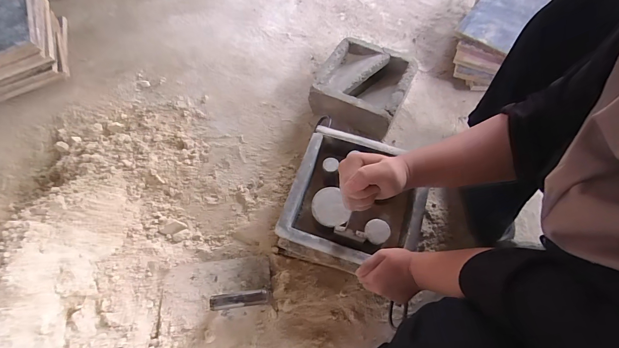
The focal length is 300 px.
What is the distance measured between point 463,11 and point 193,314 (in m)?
1.104

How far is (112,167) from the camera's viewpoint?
673mm

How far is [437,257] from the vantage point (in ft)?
1.360

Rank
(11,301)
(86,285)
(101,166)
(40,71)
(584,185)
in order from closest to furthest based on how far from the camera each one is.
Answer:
(584,185) → (11,301) → (86,285) → (101,166) → (40,71)

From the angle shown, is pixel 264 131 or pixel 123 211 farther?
pixel 264 131

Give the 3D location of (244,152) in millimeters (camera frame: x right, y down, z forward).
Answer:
(-158, -51, 739)

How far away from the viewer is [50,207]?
53.9cm

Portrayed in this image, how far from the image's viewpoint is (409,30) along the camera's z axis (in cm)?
89.8

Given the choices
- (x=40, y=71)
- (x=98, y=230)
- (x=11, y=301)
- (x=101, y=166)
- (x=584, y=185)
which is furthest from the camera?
(x=40, y=71)

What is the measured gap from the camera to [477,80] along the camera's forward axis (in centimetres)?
76.1

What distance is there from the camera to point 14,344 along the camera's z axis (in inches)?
16.46

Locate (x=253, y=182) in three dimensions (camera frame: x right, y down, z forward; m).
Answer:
(-0.130, 0.020, 0.704)

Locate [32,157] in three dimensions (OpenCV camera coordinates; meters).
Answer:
(-0.686, -0.041, 0.754)

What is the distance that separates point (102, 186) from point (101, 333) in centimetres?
27.5

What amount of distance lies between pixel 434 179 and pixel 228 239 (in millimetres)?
437

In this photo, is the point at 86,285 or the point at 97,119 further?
the point at 97,119

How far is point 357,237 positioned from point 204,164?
0.415 metres

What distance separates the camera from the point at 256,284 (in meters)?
0.590

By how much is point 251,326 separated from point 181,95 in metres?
0.594

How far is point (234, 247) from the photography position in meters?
0.631

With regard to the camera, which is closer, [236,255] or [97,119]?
[236,255]

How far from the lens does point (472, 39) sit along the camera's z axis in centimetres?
76.1

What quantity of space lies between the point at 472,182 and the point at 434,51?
62.7cm
